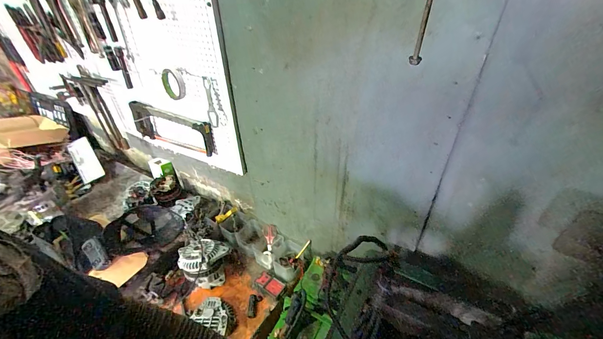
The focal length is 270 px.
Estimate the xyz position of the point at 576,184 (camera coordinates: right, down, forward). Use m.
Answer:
(0.497, 0.027, 0.495)

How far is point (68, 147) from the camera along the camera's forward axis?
1.347 meters

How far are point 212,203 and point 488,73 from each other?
3.703ft

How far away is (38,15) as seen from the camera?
0.965m

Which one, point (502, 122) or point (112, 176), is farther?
point (112, 176)

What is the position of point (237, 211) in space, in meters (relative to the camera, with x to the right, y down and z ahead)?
(-0.270, 0.177, 1.166)

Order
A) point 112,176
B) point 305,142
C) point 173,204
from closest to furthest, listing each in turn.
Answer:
point 305,142 < point 173,204 < point 112,176

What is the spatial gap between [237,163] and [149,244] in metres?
0.469

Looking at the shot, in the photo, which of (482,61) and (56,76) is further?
(56,76)

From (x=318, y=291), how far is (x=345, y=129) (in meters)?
0.496

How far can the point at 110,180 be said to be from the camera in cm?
138.4

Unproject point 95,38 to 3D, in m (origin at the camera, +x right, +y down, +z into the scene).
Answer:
(-0.672, -0.427, 0.896)

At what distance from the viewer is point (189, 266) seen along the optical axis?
36.11 inches

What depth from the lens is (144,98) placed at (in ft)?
3.384

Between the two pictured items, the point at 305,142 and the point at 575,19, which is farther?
the point at 305,142

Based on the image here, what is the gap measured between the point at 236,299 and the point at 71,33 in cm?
108.3

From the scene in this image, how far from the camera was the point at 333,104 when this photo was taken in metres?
0.644

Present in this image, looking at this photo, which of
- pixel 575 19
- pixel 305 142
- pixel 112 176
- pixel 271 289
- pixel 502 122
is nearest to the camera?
pixel 575 19

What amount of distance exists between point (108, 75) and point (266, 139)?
0.724 m

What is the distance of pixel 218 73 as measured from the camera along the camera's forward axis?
2.516ft

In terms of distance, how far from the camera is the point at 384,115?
1.947ft

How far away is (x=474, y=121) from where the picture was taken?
0.517 metres

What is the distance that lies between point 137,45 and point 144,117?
0.257 metres
